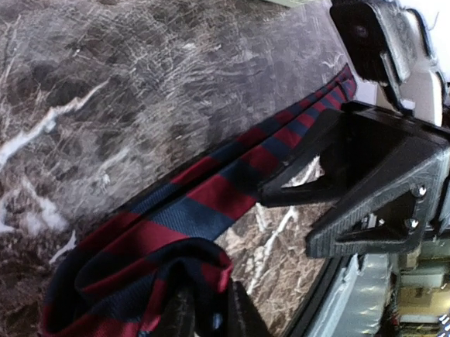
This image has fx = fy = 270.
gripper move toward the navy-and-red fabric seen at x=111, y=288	Left: 39 mm, then down: 1 mm, then back: 0 mm
